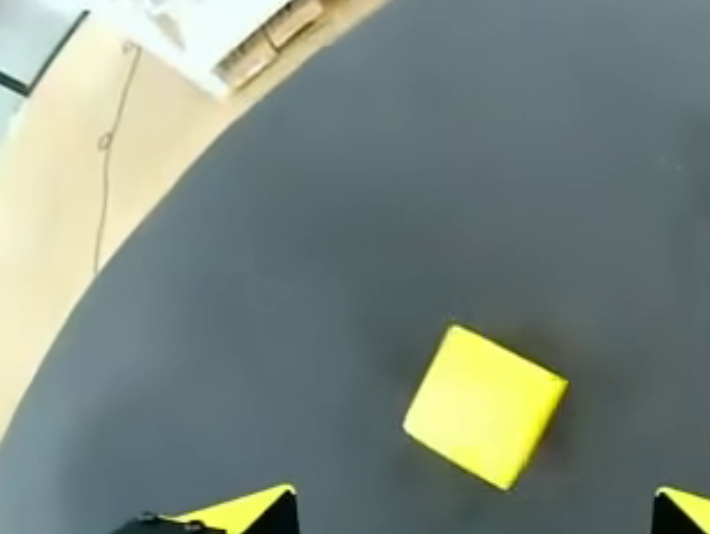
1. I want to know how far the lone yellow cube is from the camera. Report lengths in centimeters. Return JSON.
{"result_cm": 11.0}
